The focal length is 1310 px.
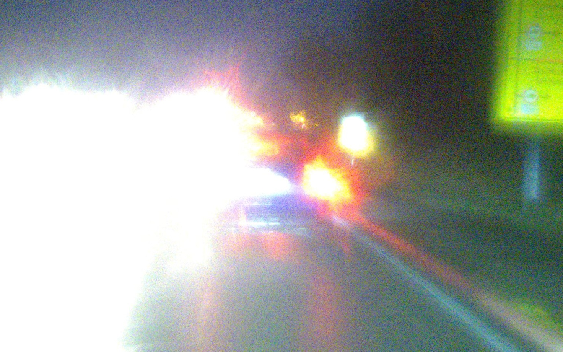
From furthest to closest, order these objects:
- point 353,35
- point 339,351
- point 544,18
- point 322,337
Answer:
point 353,35 → point 544,18 → point 322,337 → point 339,351

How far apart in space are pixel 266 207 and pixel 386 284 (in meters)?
2.73

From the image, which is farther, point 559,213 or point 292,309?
point 559,213

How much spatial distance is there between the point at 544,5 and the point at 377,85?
116 feet

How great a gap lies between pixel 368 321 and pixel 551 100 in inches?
710

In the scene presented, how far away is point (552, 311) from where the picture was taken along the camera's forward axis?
1153cm

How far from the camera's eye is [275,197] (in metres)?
16.7

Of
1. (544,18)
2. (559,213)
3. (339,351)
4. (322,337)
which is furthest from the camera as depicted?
(544,18)

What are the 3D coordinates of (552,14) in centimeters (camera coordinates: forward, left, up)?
(2846, -589, 349)

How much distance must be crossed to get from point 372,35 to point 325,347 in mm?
54693

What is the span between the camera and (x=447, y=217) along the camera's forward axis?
2892cm

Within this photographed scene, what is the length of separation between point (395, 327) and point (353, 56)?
5327 centimetres

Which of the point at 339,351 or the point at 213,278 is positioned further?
the point at 213,278

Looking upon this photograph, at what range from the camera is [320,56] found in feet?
209

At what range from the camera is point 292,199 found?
1677 centimetres

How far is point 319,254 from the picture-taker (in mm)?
16833

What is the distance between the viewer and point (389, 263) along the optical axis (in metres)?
16.8

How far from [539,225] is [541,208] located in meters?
3.36

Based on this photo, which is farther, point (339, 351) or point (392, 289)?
point (392, 289)

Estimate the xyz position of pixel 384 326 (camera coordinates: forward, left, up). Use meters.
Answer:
(11.25, -0.88, -1.28)

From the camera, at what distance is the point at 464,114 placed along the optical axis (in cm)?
2879

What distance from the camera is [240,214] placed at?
54.9 ft

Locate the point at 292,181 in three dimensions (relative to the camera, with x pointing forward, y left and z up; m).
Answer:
(16.78, -0.13, -0.07)
